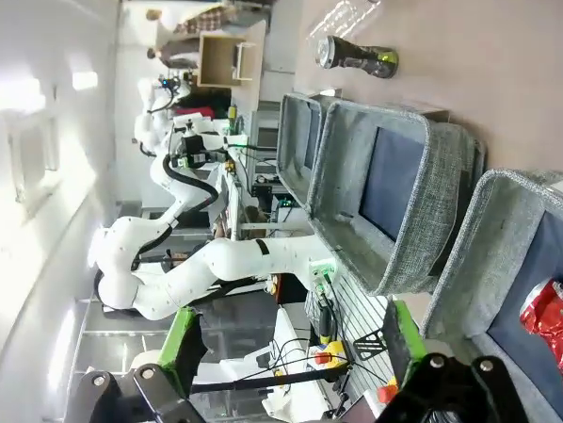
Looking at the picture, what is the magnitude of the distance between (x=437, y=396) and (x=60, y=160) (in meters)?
3.717

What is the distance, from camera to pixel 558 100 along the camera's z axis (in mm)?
244

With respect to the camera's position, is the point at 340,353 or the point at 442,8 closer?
the point at 442,8

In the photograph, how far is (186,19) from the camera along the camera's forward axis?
4.396 metres

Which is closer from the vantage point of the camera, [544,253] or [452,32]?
[544,253]

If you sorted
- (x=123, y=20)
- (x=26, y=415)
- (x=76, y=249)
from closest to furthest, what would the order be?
(x=26, y=415) → (x=76, y=249) → (x=123, y=20)

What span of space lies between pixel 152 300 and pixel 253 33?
1.961 metres

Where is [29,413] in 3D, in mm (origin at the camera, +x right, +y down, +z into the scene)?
(-2086, 1643, 1892)

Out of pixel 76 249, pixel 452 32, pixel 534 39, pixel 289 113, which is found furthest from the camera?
pixel 76 249

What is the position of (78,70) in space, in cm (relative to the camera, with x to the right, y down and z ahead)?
(-228.5, -160.7, 315.3)

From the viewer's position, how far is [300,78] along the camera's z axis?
3.152 ft

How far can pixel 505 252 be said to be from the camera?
1.022ft

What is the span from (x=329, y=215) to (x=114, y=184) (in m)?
4.895

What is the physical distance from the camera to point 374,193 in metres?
0.589

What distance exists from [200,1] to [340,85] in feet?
15.927

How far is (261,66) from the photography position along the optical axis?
6.784 feet

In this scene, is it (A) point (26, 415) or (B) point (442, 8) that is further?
(A) point (26, 415)

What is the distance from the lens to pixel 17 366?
1915 mm

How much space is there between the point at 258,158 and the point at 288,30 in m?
2.383

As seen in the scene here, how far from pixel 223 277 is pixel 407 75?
0.754m

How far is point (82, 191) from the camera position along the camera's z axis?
355.1 cm

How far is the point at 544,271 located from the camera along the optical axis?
264mm

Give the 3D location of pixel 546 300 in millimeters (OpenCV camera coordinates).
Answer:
(232, 76, 228)
